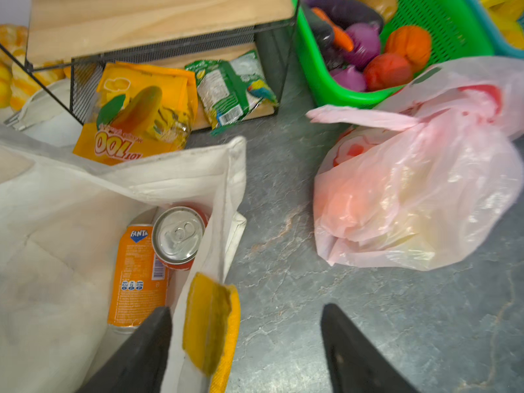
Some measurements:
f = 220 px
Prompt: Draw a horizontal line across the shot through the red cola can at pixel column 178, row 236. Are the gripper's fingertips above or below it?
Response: In the shot, the gripper's fingertips are below the red cola can at pixel column 178, row 236.

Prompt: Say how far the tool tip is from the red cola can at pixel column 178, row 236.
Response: About 144mm.

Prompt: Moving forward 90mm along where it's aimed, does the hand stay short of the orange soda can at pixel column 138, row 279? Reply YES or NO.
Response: YES

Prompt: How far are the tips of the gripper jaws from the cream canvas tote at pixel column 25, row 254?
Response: Around 229mm to the cream canvas tote at pixel column 25, row 254.

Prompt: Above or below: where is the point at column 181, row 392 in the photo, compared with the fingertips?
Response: The point at column 181, row 392 appears below the fingertips in the photo.

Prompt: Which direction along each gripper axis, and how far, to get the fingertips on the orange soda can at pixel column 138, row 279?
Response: Using the gripper's own axes, the move from the fingertips to the orange soda can at pixel column 138, row 279 is 118mm to the left, 111mm down and 128mm forward.

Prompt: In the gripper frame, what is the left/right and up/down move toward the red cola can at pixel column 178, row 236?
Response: The sideways and vertical offset from the gripper's axis to the red cola can at pixel column 178, row 236 is 62mm to the left and 49mm down.

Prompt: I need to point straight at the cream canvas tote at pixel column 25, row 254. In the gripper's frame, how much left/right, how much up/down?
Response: Aligning the claw with the cream canvas tote at pixel column 25, row 254 in gripper coordinates takes 199mm to the left and 52mm down.

